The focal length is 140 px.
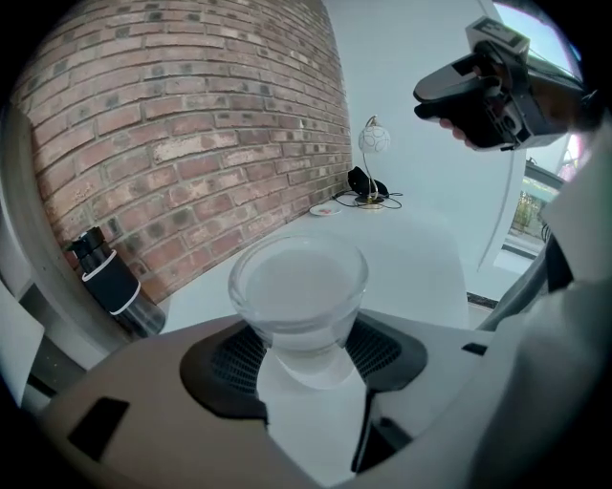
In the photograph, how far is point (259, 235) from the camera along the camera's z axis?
19.86 inches

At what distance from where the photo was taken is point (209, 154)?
307 millimetres

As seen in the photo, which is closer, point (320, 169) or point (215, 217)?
point (215, 217)

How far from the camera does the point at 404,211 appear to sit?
1.890 feet

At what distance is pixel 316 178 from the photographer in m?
0.68

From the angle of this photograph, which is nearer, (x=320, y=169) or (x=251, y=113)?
(x=251, y=113)

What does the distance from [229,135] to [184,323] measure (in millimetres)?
491

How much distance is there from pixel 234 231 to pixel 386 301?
442 millimetres

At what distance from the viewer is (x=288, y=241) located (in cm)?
7.9

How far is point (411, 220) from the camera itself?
0.50 m

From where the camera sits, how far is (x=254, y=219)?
474 millimetres

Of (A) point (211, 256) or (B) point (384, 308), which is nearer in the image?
(B) point (384, 308)

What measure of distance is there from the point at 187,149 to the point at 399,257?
60.1 centimetres

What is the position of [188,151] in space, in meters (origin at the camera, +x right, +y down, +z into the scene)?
(-0.288, -0.222, 0.264)

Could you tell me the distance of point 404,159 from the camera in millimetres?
738

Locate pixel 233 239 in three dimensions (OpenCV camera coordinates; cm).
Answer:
(-22.7, -0.5, 42.8)

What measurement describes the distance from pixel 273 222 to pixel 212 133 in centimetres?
35.0
